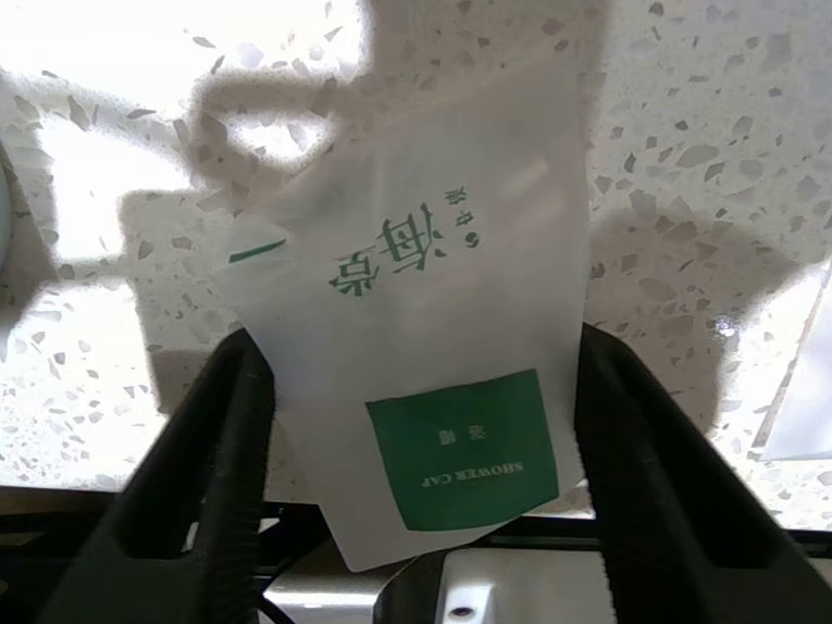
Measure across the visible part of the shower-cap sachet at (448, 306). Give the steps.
Physical span ≈ 7.5 cm
Opposite edges: (377, 127), (529, 512)
Apparent span = sqrt((529 - 377)^2 + (512 - 127)^2) = 414 px
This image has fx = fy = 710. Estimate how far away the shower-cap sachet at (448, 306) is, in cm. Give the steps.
Distance from the camera = focal length * physical span / apparent span = 710 * 7.5 / 414 = 12.9 cm
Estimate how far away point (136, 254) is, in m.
0.129
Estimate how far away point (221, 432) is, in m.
0.112
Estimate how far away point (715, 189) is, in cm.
11.8
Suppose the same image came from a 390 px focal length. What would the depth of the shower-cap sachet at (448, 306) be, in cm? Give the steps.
Distance from the camera = focal length * physical span / apparent span = 390 * 7.5 / 414 = 7.1 cm
